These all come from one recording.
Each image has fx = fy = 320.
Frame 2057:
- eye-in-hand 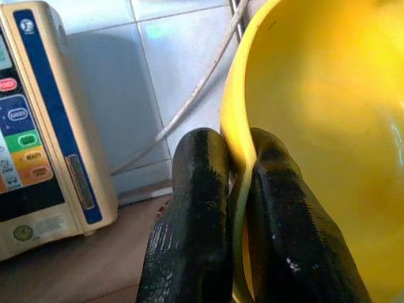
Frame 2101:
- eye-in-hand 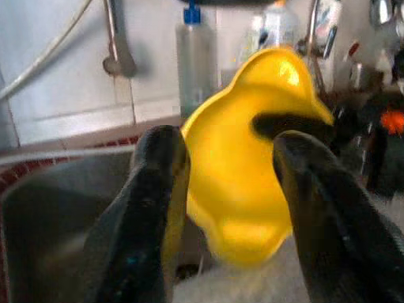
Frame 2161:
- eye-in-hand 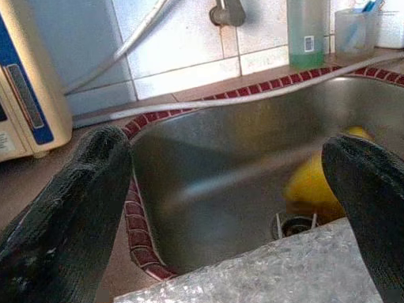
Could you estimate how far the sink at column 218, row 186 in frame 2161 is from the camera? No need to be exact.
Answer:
Around 515 mm.
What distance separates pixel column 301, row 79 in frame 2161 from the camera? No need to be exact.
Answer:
The depth is 520 mm.
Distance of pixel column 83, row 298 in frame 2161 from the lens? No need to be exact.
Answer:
The camera is 71 mm from pixel column 83, row 298 in frame 2161.
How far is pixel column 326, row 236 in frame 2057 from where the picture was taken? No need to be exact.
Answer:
61 mm from the camera.
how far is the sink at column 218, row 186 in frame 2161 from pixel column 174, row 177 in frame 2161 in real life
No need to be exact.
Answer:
Looks like 77 mm.
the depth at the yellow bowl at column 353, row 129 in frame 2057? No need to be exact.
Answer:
Somewhere near 153 mm.
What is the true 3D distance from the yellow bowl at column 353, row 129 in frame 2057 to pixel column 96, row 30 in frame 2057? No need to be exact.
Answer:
461 mm or so.
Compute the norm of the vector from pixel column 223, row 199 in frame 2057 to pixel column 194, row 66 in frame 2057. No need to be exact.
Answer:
Looks like 497 mm.
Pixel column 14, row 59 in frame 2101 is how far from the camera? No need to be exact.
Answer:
458 mm or so.
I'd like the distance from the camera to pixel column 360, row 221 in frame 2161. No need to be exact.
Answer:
Estimated at 85 mm.
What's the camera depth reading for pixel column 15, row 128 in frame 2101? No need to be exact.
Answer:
The camera is 486 mm from pixel column 15, row 128 in frame 2101.
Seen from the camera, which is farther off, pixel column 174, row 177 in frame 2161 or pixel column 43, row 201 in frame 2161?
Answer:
Pixel column 174, row 177 in frame 2161, it's more distant.
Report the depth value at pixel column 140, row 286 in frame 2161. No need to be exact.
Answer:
207 mm from the camera.
